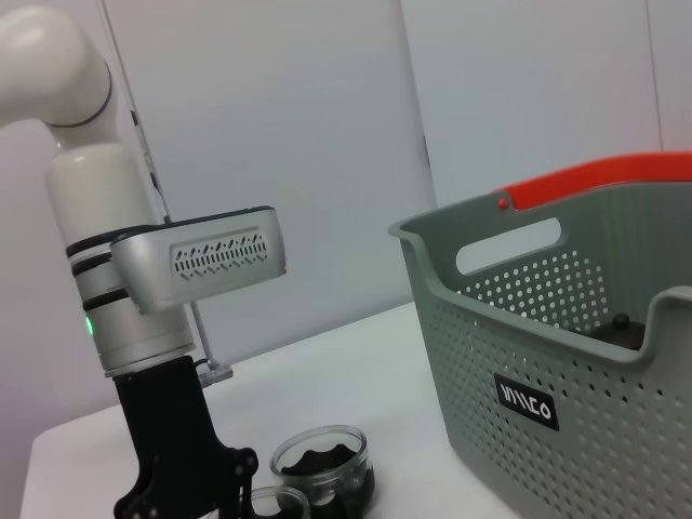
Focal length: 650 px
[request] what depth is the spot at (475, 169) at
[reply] 846 mm.
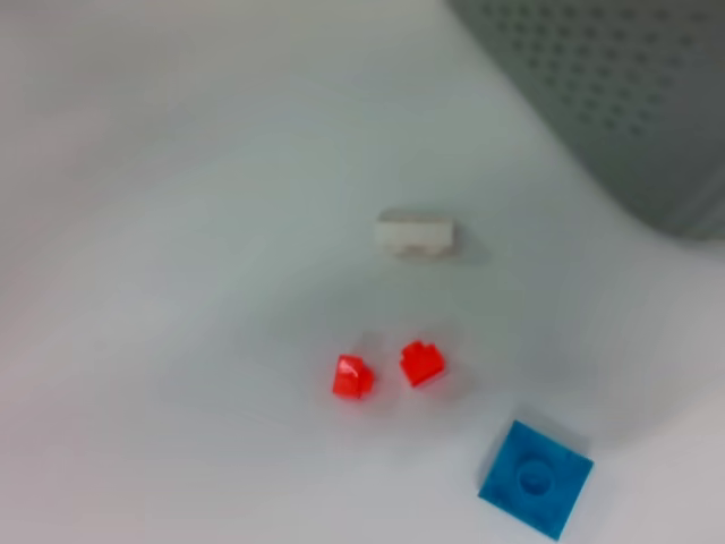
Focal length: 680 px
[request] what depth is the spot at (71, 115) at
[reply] 342 mm.
